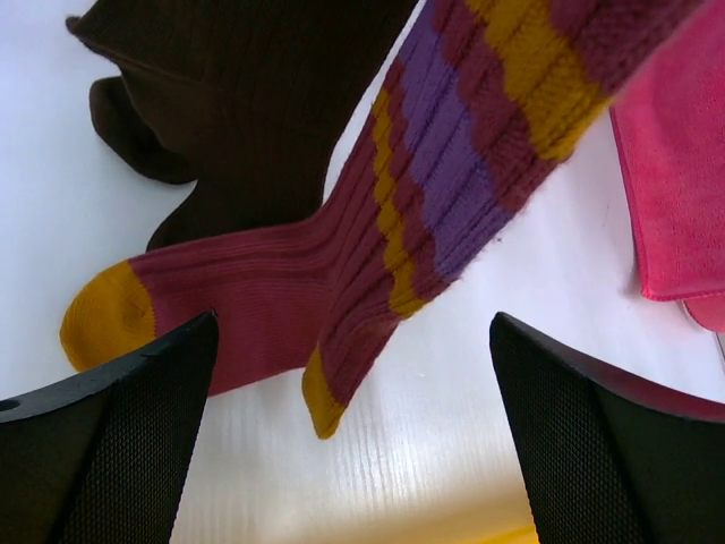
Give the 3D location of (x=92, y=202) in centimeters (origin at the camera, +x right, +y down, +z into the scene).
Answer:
(-13.9, -3.7, 22.5)

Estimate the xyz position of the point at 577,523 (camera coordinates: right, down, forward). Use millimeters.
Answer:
(45, 53, 94)

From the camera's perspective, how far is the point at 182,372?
0.390 feet

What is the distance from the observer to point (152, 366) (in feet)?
0.333

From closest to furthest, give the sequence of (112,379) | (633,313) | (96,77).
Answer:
1. (112,379)
2. (96,77)
3. (633,313)

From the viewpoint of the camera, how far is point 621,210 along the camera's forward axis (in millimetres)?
364

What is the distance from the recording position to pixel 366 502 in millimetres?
221

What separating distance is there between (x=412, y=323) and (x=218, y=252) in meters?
0.120

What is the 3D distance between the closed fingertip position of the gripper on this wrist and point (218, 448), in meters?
0.107

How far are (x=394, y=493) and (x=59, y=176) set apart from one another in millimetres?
236

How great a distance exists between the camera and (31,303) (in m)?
0.201

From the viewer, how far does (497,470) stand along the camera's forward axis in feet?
0.820

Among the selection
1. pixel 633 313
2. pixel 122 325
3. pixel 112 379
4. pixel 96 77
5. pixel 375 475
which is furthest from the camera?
pixel 633 313

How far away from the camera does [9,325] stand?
19.5 cm

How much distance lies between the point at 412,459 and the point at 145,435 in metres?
0.168

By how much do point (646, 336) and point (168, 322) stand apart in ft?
1.060

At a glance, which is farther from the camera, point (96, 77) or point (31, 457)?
point (96, 77)

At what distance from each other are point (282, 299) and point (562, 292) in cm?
20.7

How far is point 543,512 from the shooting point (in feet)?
0.363

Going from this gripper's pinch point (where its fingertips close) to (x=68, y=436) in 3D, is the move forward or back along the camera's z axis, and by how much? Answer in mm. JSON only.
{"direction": "back", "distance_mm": 76}

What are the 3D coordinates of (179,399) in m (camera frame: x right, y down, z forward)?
(-0.049, 0.033, 0.117)

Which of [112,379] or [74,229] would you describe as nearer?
[112,379]

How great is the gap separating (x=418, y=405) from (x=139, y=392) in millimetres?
177

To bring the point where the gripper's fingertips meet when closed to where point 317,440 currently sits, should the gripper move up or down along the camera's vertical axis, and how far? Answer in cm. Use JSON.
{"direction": "down", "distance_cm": 6.5}

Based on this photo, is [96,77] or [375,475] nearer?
[375,475]

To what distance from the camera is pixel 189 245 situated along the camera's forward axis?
0.676 ft

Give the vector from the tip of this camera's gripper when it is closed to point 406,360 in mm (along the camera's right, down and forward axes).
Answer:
(28, 31, 105)
